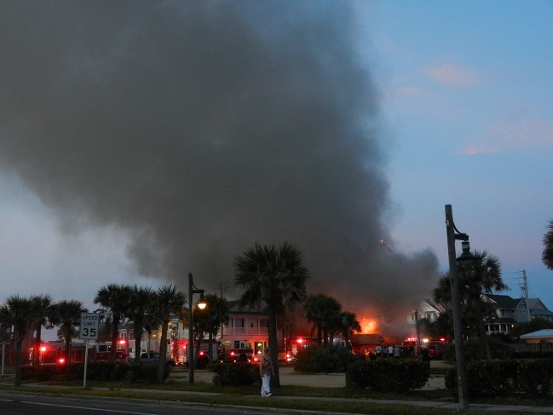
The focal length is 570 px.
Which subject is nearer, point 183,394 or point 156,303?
point 183,394

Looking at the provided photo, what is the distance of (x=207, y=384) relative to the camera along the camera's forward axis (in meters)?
27.0

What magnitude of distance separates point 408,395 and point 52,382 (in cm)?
2398

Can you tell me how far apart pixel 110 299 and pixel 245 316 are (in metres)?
34.2

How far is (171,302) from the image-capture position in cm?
3049

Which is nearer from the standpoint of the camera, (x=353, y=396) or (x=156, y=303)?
(x=353, y=396)

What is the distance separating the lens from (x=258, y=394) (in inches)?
870

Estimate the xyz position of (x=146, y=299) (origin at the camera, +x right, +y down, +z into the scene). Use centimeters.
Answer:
(-982, 694, 4262)

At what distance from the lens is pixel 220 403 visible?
1978 centimetres

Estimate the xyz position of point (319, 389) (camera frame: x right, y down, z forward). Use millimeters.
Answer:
(1714, 7201, 22328)

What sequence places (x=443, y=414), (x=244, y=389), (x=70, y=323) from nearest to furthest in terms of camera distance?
(x=443, y=414) → (x=244, y=389) → (x=70, y=323)

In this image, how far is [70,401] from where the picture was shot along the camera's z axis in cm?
2280

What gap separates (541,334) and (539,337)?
4.10 ft

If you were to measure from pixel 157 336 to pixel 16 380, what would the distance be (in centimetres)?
4525

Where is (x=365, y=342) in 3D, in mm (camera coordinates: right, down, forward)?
(11669, 17581, 73817)

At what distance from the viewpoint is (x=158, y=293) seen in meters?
30.5

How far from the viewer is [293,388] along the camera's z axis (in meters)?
23.8

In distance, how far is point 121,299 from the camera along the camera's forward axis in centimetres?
4636

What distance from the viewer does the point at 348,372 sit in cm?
2150

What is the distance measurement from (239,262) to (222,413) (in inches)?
354

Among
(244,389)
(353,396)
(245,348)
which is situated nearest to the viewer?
(353,396)

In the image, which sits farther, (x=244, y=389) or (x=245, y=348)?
(x=245, y=348)

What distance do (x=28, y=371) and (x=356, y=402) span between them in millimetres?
27562
